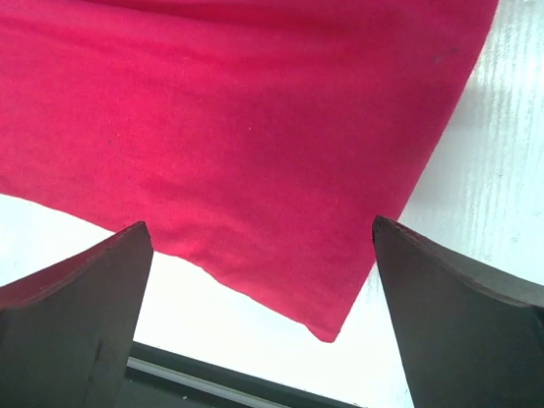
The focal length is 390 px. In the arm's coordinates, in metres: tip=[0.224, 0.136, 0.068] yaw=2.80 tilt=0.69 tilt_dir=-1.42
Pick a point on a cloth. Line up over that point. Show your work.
Cloth: pixel (248, 96)
Where the gripper would land: (304, 184)
Offset right in the image ≈ -0.031 m
Offset up in the image ≈ 0.045 m
Image right, in the arm's axes = (cos(yaw), sin(yaw)) = (cos(2.80), sin(2.80)) = (-0.942, 0.335)
Image up, in the arm's axes = (-sin(yaw), cos(yaw)) = (-0.335, -0.942)
Move = offset right × image right + offset up × image up = -0.031 × (-0.942, 0.335) + 0.045 × (-0.335, -0.942) = (0.014, -0.053) m
Target = tip + move = (0.224, 0.136) + (0.014, -0.053) = (0.238, 0.083) m
Distance to move = √(0.014² + (-0.053)²) = 0.055 m
Lined up before moving (within 0.02 m)? 0.055 ≥ 0.02, so no
